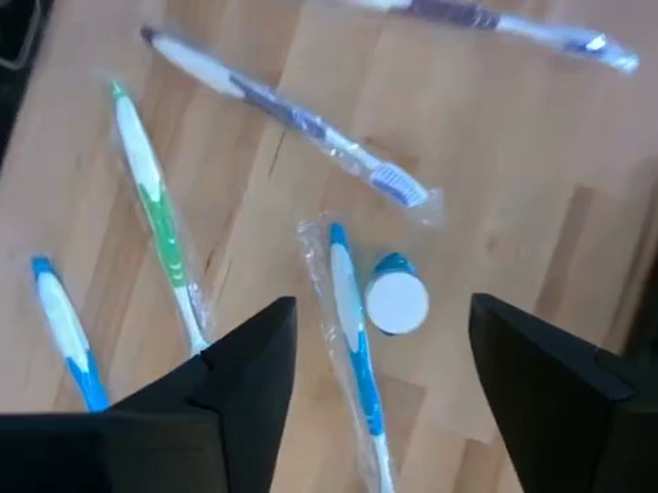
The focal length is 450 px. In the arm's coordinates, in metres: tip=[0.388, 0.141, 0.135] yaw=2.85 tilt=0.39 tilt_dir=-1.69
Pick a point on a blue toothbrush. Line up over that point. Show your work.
Blue toothbrush: pixel (350, 308)
Where the gripper would land: (389, 297)
Offset right in the picture ≈ -0.020 m
Offset up in the picture ≈ -0.013 m
Picture right, in the arm's axes = (cos(yaw), sin(yaw)) = (cos(2.85), sin(2.85)) = (-0.958, 0.287)
Picture up, in the arm's axes = (-sin(yaw), cos(yaw)) = (-0.287, -0.958)
Move = offset right * picture right + offset up * picture up = -0.020 * (-0.958, 0.287) + (-0.013) * (-0.287, -0.958) = (0.023, 0.007) m
Goal = tip + move = (0.388, 0.141) + (0.023, 0.007) = (0.411, 0.148) m
Length of the move = sqrt(0.023^2 + 0.007^2) = 0.024 m
Already lined up (within 0.02 m)? 0.024 >= 0.02, so no
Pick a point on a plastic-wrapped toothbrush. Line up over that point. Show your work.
Plastic-wrapped toothbrush: pixel (384, 175)
Where the gripper would land: (389, 297)
Offset right in the picture ≈ -0.001 m
Offset up in the picture ≈ 0.058 m
Picture right, in the arm's axes = (cos(yaw), sin(yaw)) = (cos(2.85), sin(2.85)) = (-0.958, 0.287)
Picture up, in the arm's axes = (-sin(yaw), cos(yaw)) = (-0.287, -0.958)
Move = offset right * picture right + offset up * picture up = -0.001 * (-0.958, 0.287) + 0.058 * (-0.287, -0.958) = (-0.016, -0.056) m
Goal = tip + move = (0.388, 0.141) + (-0.016, -0.056) = (0.372, 0.085) m
Length of the move = sqrt((-0.016)^2 + (-0.056)^2) = 0.058 m
Already lined up (within 0.02 m)? 0.058 >= 0.02, so no
